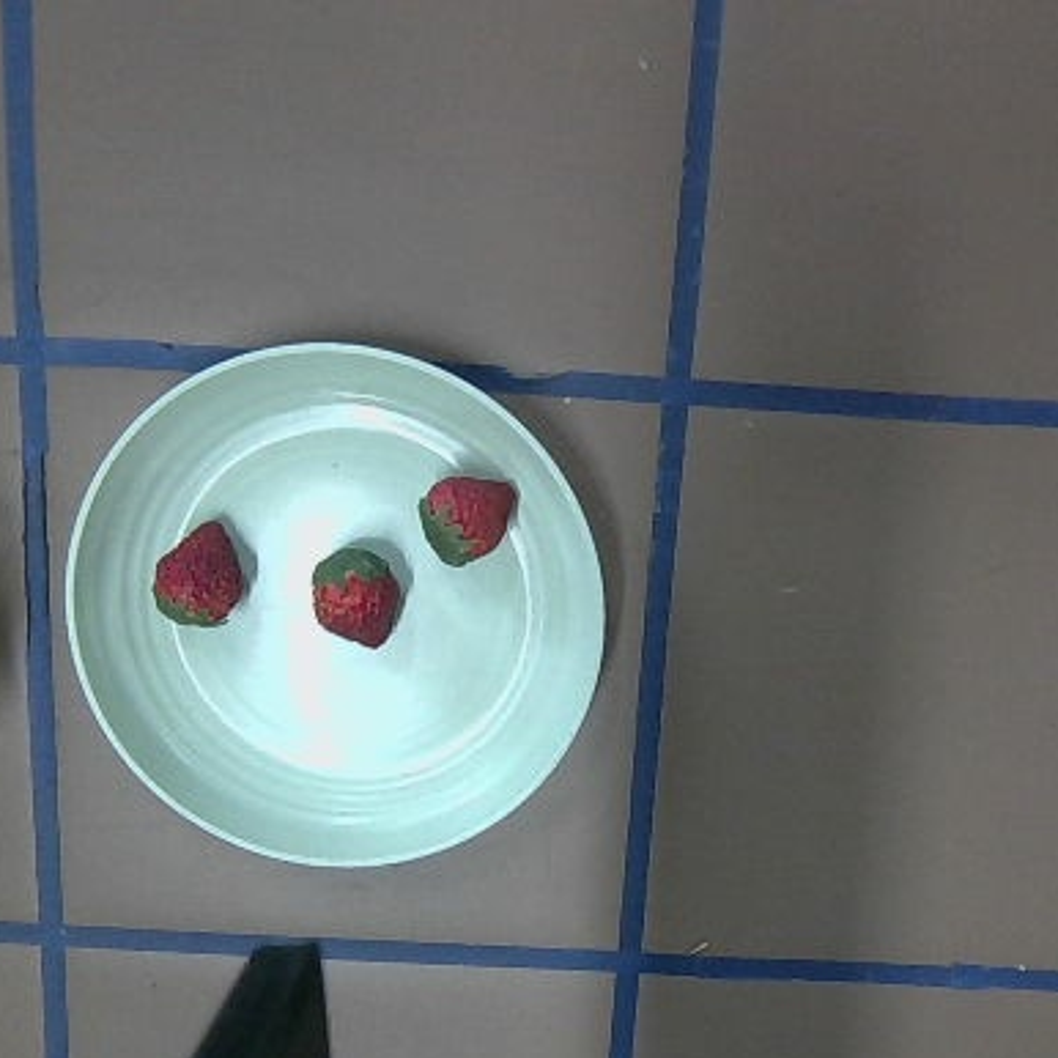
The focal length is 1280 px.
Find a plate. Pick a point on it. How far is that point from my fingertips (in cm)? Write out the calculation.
Where the fingertips would meet: pixel (708, 965), depth ~ 15.9 cm
Plate: pixel (311, 746), depth ~ 49.7 cm
Forward = object depth - fingertip depth = 49.7 - 15.9 = 33.8 cm
Right of the fingertips ~ -13.0 cm
Down from the fingertips ~ -0.3 cm
Straight-line distance = sqrt(forward**2 + right**2 + down**2) = sqrt(33.8**2 + (-13.0)**2 + (-0.3)**2) = 36.2 cm
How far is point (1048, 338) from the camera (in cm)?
47.5
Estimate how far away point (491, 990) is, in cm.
53.5
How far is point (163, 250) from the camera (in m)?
0.458
